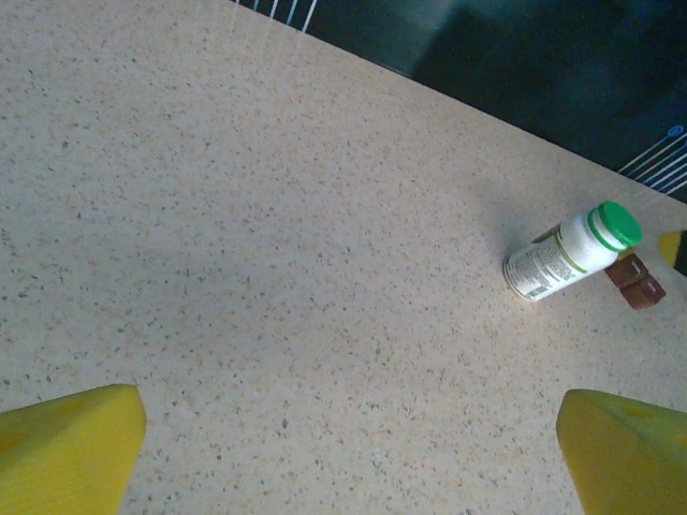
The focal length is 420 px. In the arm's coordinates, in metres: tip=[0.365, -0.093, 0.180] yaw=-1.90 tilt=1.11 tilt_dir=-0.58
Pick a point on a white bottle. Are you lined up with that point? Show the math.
White bottle: at (587, 241)
Where the gripper would land, going straight down: (210, 477)
Gap right in the picture ≈ 0.246 m
Gap up in the picture ≈ 0.168 m
Picture right, in the arm's axes = (cos(yaw), sin(yaw)) = (cos(-1.90), sin(-1.90)) = (-0.323, -0.946)
Picture up, in the arm's axes = (-sin(yaw), cos(yaw)) = (0.946, -0.323)
Move = gap right · picture right + gap up · picture up = 0.246 · (-0.323, -0.946) + 0.168 · (0.946, -0.323) = (0.079, -0.287) m
Goal = tip + move = (0.365, -0.093) + (0.079, -0.287) = (0.444, -0.380) m
Distance to move = √(0.079² + (-0.287)²) = 0.298 m
Lined up (within 0.02 m)? 0.298 ≥ 0.02, so no
